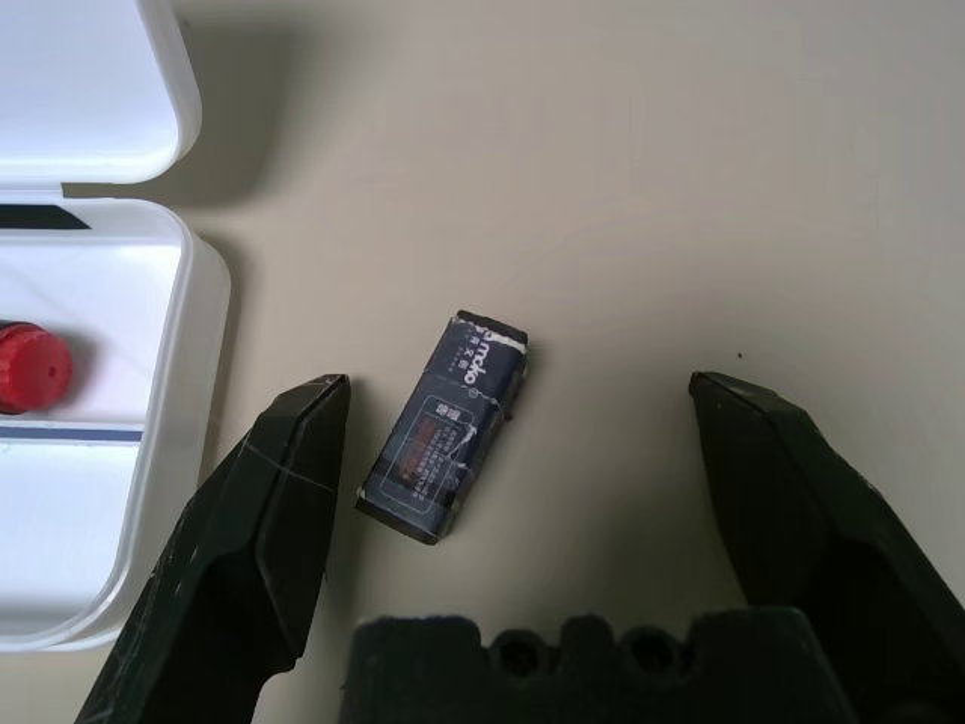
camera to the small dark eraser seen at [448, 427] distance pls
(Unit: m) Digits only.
0.105

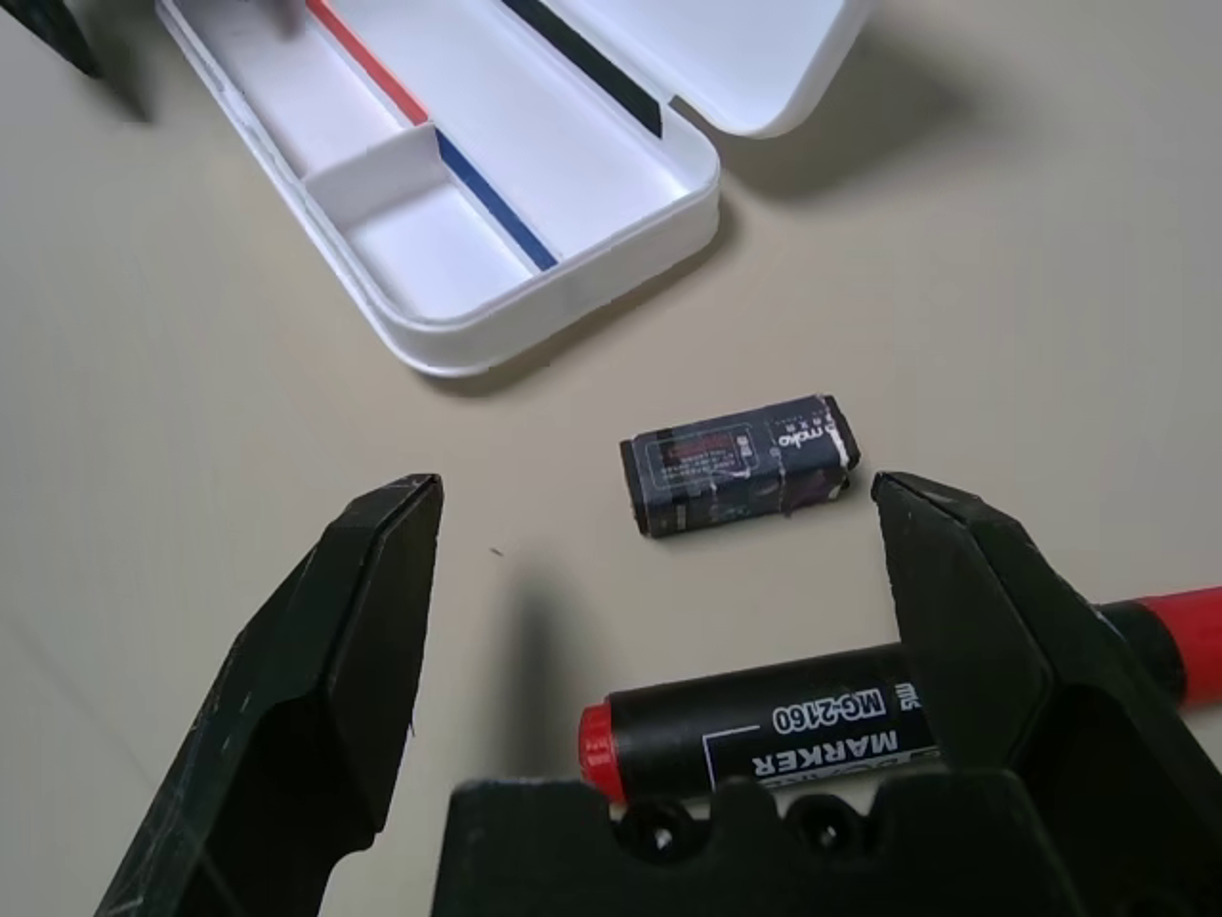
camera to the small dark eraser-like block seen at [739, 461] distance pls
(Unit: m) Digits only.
0.137

